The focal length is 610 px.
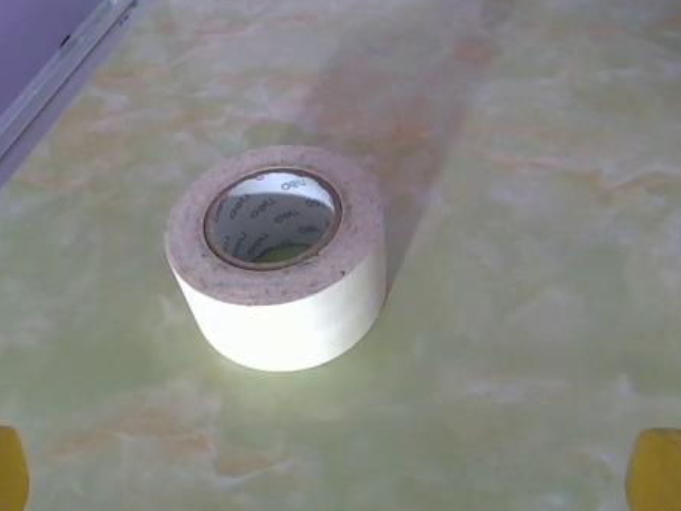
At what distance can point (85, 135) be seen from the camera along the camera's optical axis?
27.8 cm

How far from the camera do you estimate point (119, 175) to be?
0.257m

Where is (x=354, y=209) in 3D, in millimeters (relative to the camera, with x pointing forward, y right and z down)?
(182, 4, -14)

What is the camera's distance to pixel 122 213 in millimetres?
241

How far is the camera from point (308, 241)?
0.218 meters

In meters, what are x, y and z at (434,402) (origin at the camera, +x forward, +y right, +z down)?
(0.180, 0.027, 0.043)

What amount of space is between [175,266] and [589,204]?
14.9 centimetres

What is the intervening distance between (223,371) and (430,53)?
0.190 metres

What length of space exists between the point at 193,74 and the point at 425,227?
15.5cm

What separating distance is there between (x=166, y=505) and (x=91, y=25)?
0.349 m

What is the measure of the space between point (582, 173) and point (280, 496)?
0.161 metres

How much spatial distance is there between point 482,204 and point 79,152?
0.588 feet

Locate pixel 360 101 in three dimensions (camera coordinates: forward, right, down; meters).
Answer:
(0.276, 0.009, -0.071)

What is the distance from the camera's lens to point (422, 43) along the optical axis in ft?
0.992

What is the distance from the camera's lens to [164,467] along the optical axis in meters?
0.173

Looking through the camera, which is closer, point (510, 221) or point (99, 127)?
point (510, 221)

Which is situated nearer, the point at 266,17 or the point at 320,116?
the point at 320,116

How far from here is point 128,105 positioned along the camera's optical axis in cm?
29.0

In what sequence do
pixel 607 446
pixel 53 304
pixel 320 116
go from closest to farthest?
pixel 607 446
pixel 53 304
pixel 320 116

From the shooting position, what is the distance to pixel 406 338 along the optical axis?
194 mm

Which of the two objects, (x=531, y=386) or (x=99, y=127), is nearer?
(x=531, y=386)

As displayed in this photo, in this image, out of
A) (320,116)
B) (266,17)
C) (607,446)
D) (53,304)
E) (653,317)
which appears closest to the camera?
(607,446)

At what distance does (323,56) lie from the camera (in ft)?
0.995
